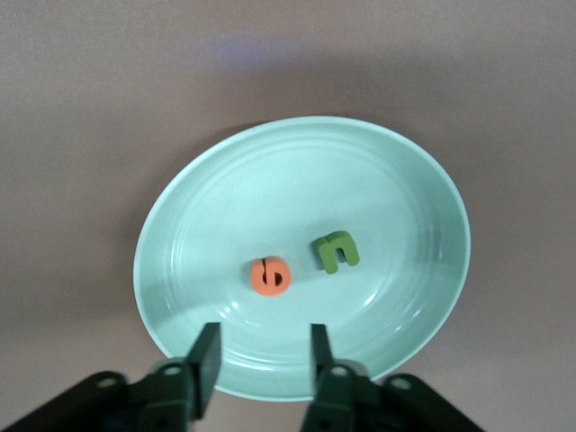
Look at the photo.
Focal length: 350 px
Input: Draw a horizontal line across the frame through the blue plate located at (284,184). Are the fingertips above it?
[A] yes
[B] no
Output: [B]
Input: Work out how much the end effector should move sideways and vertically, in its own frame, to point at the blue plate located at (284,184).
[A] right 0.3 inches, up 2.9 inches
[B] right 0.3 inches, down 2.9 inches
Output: [A]
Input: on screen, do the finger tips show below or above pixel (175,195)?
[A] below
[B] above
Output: [A]
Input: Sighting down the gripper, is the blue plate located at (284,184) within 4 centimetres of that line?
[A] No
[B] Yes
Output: [A]
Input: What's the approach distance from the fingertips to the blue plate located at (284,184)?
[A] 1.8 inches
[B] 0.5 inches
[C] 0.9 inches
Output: [A]
